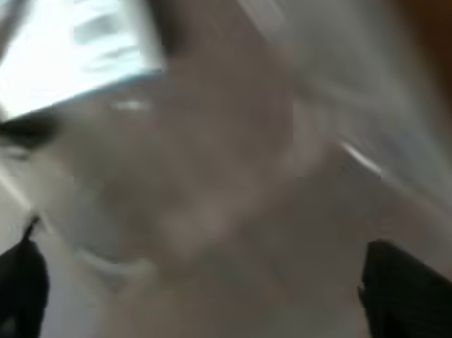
Input: Please state the horizontal and vertical adjustment that aligns the gripper's axis with the box at <63, 21>. (Unit: cm) A rough figure will do.
Output: 6 to the left, 3 up
Input: Camera distance of the box at <63, 21>, in cm? A rough figure will do.
Output: 18
